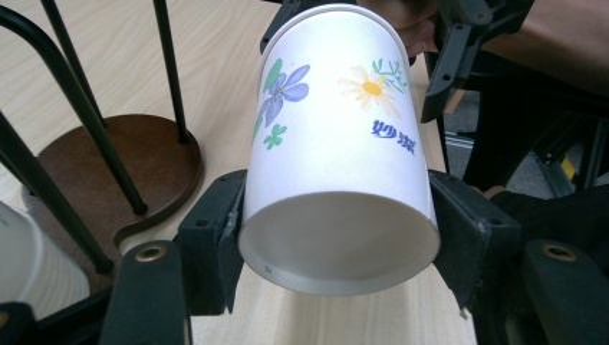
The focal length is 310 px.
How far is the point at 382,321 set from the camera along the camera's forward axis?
6.70 inches

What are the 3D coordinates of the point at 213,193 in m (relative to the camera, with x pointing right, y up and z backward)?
(-0.024, -0.005, -0.081)

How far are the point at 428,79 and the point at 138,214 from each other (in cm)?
31.7

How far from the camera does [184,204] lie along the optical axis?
0.675ft

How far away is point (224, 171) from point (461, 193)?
18.3 cm

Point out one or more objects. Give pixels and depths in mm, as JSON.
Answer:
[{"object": "cup", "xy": [338, 144], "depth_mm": 67}]

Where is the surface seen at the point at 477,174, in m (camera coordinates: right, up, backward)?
(0.252, -0.003, -0.453)

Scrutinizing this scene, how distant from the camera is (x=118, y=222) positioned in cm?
18.1

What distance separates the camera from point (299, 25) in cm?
10.1

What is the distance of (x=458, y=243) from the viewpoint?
0.070 metres

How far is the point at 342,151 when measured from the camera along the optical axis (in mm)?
66

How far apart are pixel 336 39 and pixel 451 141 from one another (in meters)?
1.320

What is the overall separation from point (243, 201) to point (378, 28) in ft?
0.225

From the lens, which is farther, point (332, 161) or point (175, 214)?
point (175, 214)

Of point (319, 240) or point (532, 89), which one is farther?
point (532, 89)

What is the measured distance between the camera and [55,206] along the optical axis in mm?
120

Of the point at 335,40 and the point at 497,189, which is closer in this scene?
the point at 335,40

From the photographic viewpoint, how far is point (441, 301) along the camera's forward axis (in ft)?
0.592
